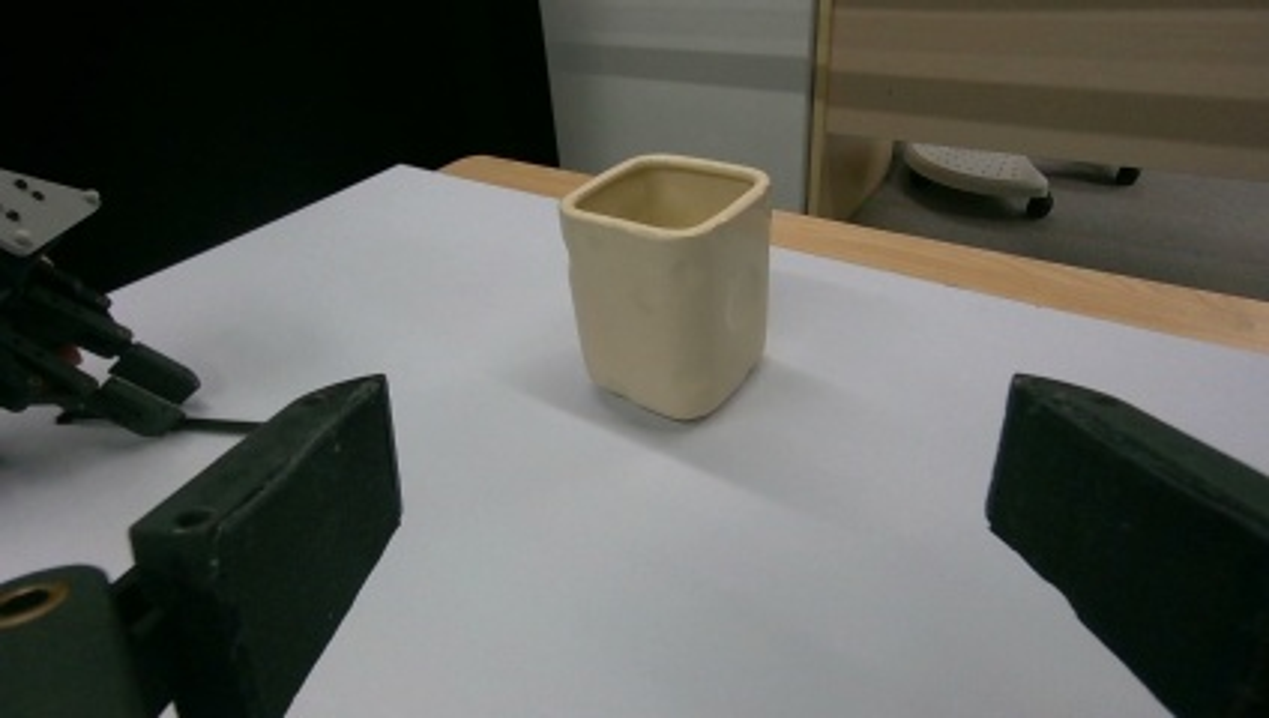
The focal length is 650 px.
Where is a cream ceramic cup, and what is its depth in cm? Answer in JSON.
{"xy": [659, 273], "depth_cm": 27.2}
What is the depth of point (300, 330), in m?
0.440
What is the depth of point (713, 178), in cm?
32.4
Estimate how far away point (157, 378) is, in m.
0.361
